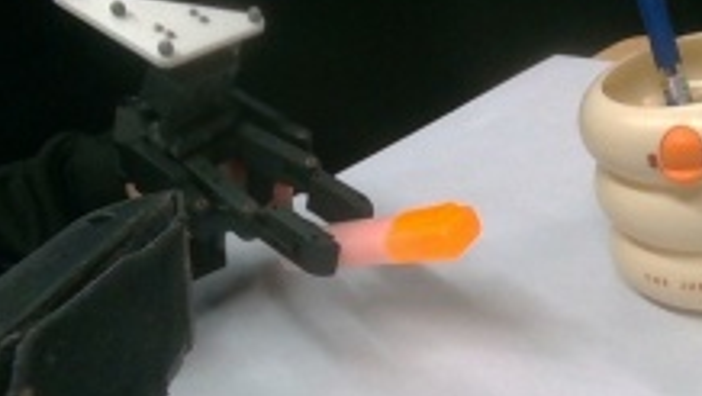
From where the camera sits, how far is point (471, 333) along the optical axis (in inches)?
13.56

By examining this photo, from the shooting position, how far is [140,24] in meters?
0.335

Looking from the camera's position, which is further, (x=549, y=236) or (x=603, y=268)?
(x=549, y=236)

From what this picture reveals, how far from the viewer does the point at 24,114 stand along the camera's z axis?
1.087 m

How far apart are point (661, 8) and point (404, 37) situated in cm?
103.1

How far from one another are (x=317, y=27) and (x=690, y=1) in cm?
87.6

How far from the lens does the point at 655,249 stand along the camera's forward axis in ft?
0.941

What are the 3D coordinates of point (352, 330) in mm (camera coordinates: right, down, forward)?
(2, 72, 387)

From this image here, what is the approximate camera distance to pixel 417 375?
33.4 centimetres

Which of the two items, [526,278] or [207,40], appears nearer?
[207,40]

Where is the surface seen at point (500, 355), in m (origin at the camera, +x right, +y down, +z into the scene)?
(0.070, 0.074, 0.322)

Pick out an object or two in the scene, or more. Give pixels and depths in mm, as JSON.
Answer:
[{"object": "highlighter", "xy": [407, 233], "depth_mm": 300}]

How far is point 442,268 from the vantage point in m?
0.405

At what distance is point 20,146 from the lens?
3.598 ft

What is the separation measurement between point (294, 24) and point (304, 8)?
0.106ft

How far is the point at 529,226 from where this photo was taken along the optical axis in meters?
0.407

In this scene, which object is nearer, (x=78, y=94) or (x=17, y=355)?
(x=17, y=355)

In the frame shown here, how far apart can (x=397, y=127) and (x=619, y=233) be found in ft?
3.479
